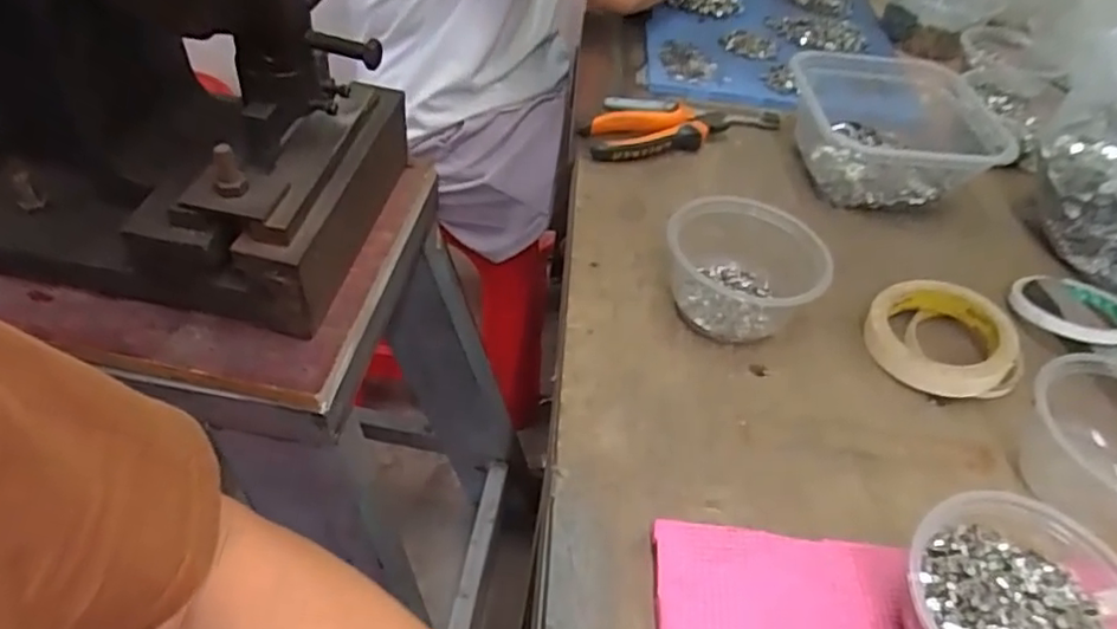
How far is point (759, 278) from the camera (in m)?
0.516
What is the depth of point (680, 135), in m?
0.695
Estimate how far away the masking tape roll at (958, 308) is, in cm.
54.5
